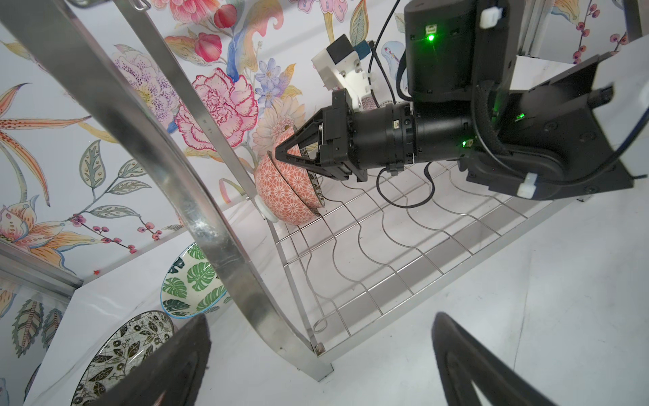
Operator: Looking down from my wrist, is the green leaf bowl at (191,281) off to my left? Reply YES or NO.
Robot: YES.
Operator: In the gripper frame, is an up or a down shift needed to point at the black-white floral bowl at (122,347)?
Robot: Down.
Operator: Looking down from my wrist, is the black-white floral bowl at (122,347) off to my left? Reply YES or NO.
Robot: YES.
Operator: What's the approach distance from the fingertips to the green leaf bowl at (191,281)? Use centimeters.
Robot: 19.6 cm.
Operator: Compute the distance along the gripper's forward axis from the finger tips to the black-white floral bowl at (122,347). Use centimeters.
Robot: 11.7 cm.
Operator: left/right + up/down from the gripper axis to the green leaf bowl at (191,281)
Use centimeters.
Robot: Left 20.0 cm, down 17.8 cm.
